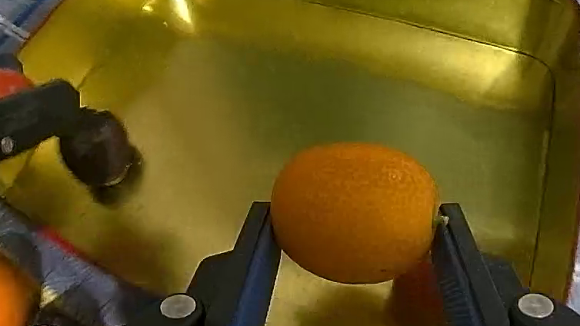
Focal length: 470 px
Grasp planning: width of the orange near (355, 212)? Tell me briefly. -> Measured across, the orange near (355, 212) comes to 39 millimetres.
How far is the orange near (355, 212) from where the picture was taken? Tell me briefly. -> The orange near (355, 212) sits 101 millimetres from the camera.
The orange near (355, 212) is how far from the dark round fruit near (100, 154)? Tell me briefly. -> distance from the dark round fruit near (100, 154) to the orange near (355, 212) is roughly 133 millimetres
